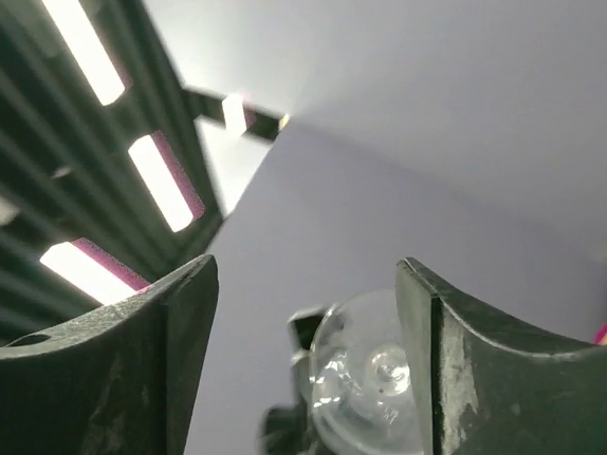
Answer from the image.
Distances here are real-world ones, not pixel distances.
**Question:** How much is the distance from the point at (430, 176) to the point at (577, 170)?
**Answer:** approx. 32.6 cm

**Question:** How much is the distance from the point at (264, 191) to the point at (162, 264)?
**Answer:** approx. 239.6 cm

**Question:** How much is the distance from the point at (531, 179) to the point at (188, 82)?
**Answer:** approx. 90.9 cm

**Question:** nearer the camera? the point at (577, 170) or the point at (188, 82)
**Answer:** the point at (577, 170)

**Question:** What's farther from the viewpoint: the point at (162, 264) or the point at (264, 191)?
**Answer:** the point at (162, 264)

